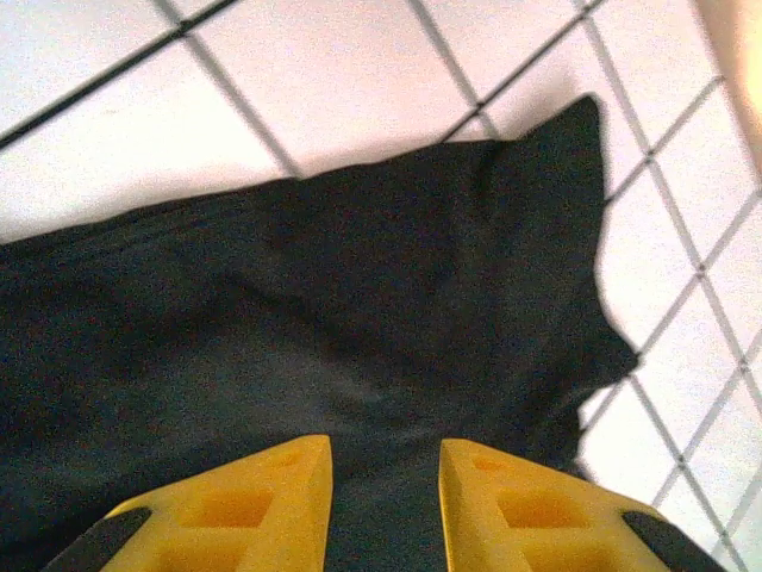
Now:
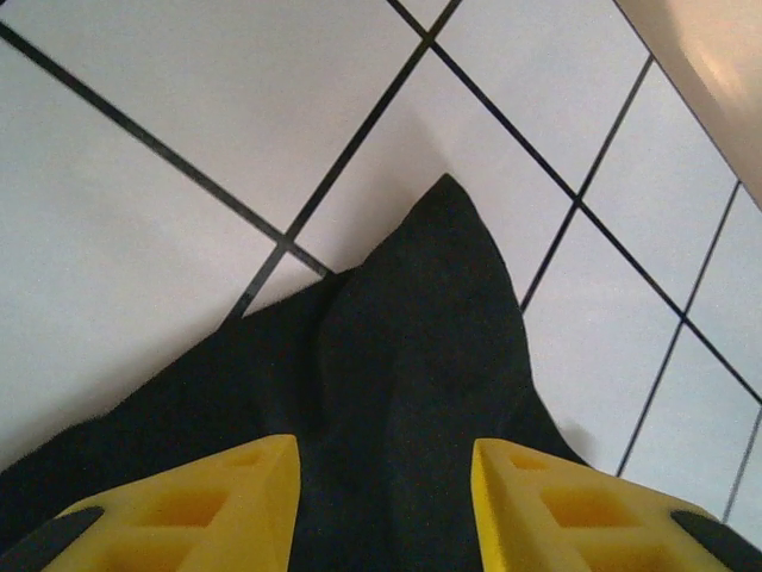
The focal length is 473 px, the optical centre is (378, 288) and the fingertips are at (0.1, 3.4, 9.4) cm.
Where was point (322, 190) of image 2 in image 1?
[502, 84]
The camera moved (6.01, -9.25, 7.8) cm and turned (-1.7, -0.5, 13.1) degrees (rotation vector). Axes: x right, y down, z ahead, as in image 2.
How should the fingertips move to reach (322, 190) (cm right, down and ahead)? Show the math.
Same point in image 1: (502, 84)
Lens distortion: small
With the camera's turn undone = (502, 84) rotated by (1.7, 0.5, -13.1) degrees = (456, 43)
Disparity in y = 43 - 190 = -147 px
Pixels from centre = 43 - 288 = -245 px
Depth = (focal length * move down - pixels from centre * move ahead) / disparity = (473 * (-9.25) - (-245) * 7.8) / (-147) = (-4375.25 - (-1911)) / (-147) = -2464.25 / (-147) = 16.8 cm
Right of the camera = (x - centre x) * depth / focal length = (322 - 378) * 16.8 / 473 = -2.0 cm
Down from the camera = (y - centre y) * depth / focal length = (190 - 288) * 16.8 / 473 = -3.5 cm
Offset = (right, down, depth) - fingertips = (-2.0, -3.5, 16.8) - (0.1, 3.4, 9.4) = (-2.1, -6.9, 7.4) cm
Between the fingers? no
